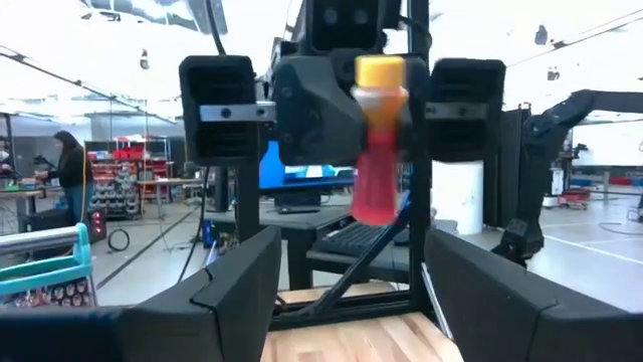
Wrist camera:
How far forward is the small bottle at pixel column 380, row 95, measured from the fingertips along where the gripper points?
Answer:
21 millimeters
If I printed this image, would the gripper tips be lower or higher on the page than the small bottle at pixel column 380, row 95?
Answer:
Lower
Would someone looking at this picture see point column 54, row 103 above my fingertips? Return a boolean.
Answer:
True
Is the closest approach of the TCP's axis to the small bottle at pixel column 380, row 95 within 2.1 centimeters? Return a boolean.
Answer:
False
